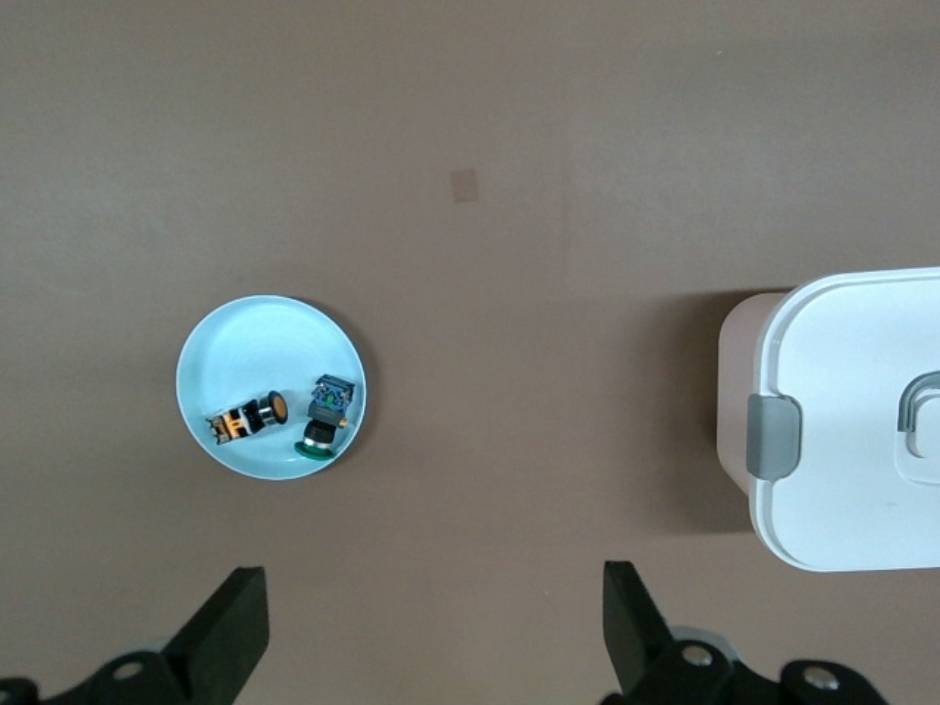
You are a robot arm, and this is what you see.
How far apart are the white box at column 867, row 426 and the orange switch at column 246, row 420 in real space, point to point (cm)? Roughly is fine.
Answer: 53
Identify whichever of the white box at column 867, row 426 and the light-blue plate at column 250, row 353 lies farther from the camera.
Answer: light-blue plate
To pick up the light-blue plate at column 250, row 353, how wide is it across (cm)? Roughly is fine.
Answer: 19
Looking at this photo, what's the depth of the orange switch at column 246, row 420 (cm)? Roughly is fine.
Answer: 54
